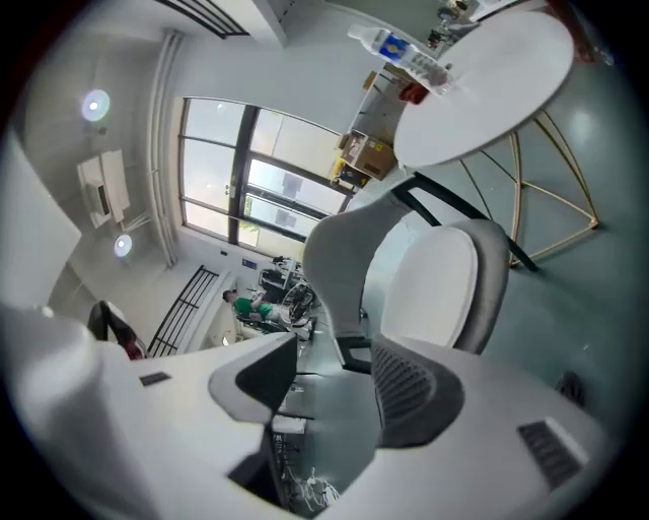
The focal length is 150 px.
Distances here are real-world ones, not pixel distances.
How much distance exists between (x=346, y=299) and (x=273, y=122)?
131.82 inches

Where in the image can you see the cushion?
(435, 296)

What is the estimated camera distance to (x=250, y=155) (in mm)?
2529

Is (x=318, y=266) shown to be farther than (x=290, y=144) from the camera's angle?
No

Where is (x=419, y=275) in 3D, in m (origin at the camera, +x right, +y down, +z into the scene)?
(0.262, 0.044, 0.405)

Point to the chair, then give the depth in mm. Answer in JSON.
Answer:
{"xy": [340, 254], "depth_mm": 551}

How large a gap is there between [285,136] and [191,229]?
3.556 meters

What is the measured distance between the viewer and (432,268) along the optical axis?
0.366 meters

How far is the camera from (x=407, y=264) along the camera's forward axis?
1.535ft

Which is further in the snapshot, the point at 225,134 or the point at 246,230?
the point at 246,230

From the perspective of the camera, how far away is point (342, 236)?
53.5cm

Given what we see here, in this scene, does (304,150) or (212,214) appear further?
(212,214)

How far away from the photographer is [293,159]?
2644 millimetres

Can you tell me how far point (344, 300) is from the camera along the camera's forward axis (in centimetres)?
52.9

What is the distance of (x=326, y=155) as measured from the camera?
8.507 ft

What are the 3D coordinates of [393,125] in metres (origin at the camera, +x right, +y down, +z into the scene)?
(1.012, -2.109, 1.815)

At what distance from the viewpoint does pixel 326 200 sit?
10.443ft

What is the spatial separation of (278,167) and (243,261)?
2.552 metres

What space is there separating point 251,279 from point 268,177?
2889 millimetres
